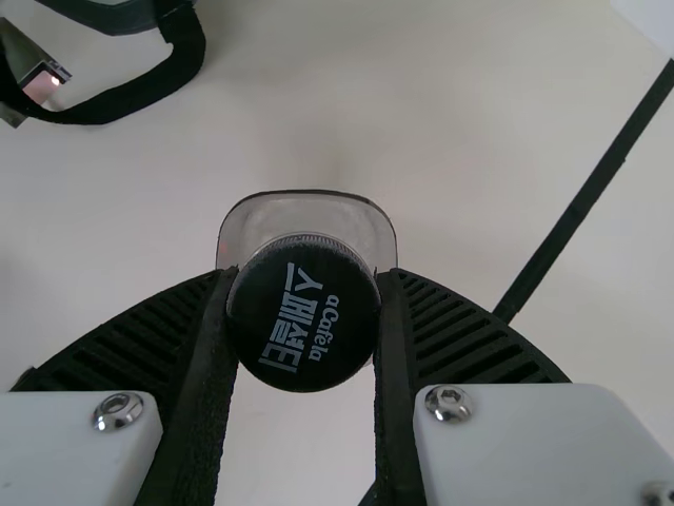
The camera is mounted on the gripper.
From the lens, point (419, 382) is about 76 mm away.
From the lens, point (546, 281) is about 358 mm away.
From the lens, point (248, 320) is about 101 mm away.
